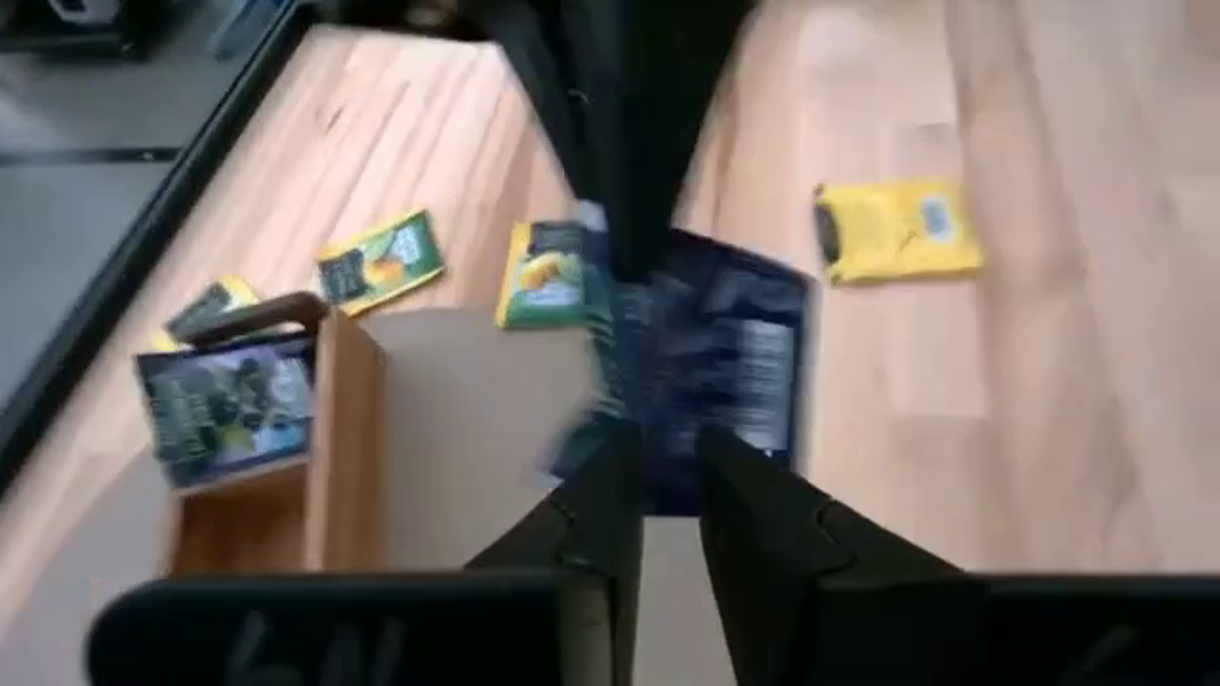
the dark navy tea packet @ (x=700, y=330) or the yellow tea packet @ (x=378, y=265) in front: the dark navy tea packet
